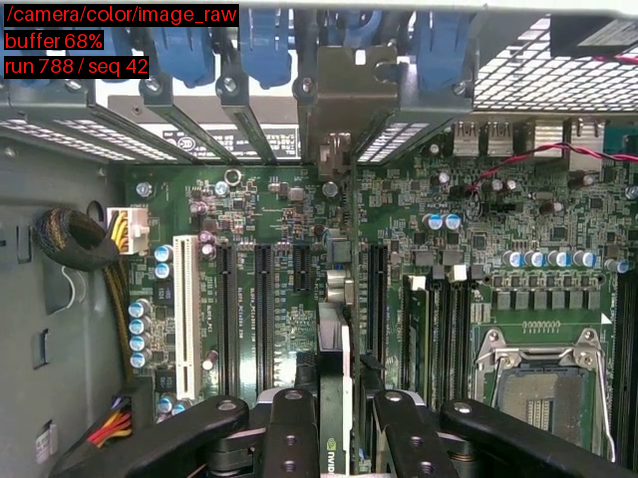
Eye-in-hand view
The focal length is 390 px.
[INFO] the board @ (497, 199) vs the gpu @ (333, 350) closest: The gpu
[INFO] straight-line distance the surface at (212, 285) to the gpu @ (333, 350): 10.8 cm
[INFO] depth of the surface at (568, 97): 15.7 cm
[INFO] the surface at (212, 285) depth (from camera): 21.4 cm
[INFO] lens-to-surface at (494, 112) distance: 17.8 cm
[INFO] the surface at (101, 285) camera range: 20.1 cm
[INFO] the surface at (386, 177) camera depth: 21.5 cm
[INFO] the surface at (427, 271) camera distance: 21.6 cm
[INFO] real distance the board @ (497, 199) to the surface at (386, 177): 6.3 cm
